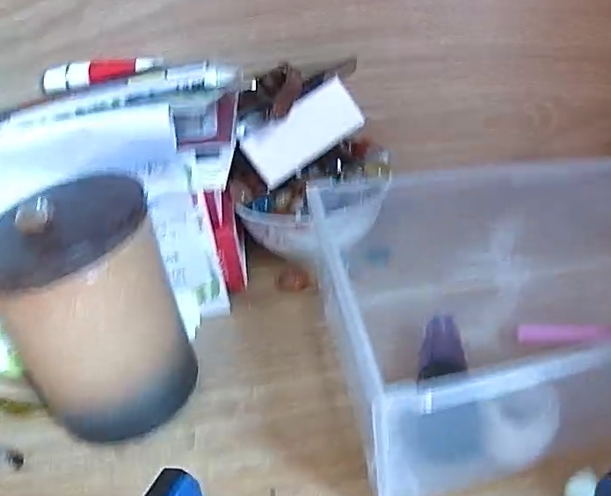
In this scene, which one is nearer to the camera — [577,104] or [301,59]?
[301,59]

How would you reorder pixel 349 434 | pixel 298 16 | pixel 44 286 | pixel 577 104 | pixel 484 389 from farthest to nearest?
pixel 577 104 → pixel 298 16 → pixel 349 434 → pixel 44 286 → pixel 484 389

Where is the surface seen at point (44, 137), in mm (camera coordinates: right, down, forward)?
(-128, -57, 240)

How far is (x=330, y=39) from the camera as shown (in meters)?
0.372

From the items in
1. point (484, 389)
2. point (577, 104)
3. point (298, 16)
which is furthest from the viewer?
point (577, 104)

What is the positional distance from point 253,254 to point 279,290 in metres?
0.049

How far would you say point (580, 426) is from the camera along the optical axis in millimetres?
203

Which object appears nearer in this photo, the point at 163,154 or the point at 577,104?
the point at 163,154

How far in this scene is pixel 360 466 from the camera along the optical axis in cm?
23.2

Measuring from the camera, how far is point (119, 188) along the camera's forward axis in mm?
241

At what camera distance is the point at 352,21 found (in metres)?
0.367

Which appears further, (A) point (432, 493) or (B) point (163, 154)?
(B) point (163, 154)

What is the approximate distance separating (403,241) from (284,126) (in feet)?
0.333

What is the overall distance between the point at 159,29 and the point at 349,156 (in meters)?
0.164

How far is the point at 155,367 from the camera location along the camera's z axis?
24.8 centimetres

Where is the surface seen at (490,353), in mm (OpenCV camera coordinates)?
(101, 57, 280)

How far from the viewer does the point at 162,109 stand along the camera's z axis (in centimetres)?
24.0

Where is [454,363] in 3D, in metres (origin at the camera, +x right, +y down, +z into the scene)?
(0.070, 0.054, 0.244)

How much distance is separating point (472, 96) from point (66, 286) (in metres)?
0.330

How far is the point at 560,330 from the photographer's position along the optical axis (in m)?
0.273

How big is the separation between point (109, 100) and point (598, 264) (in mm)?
327

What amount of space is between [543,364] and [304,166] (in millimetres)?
219

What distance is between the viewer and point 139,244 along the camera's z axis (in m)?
0.227
